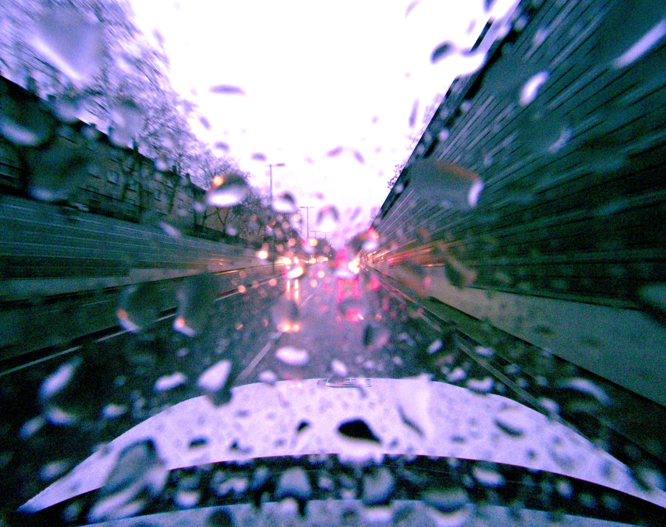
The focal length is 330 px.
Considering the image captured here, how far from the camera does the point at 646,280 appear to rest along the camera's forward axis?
119 inches

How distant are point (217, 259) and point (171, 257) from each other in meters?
9.57

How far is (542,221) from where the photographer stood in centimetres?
458

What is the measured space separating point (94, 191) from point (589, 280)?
46290mm

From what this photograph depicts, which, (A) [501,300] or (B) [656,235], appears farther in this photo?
(A) [501,300]

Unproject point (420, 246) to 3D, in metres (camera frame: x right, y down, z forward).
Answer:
(3.24, -0.63, 12.06)

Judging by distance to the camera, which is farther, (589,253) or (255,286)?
(255,286)

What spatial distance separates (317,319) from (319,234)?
59.0 metres

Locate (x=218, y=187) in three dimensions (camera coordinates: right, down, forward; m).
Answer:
(-16.39, -10.79, 47.00)

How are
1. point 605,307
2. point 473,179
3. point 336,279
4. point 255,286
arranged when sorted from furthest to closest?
point 336,279
point 255,286
point 473,179
point 605,307

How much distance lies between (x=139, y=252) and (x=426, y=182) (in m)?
20.2

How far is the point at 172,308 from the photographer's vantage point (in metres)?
9.46

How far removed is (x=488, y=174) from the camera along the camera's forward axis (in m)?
6.23

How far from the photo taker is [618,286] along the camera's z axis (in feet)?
11.1

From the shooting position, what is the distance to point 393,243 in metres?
18.7

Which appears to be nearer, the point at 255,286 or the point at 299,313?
the point at 299,313

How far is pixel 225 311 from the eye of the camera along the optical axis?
9.56 metres

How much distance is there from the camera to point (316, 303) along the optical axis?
10.9 m

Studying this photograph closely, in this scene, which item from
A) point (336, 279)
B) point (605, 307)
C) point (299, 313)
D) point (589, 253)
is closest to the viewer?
point (605, 307)

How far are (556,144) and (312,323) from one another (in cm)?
568

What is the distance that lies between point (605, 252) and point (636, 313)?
0.71 m

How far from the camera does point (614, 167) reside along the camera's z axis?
337cm

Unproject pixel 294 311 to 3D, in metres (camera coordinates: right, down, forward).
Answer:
(-1.10, 1.35, 9.40)
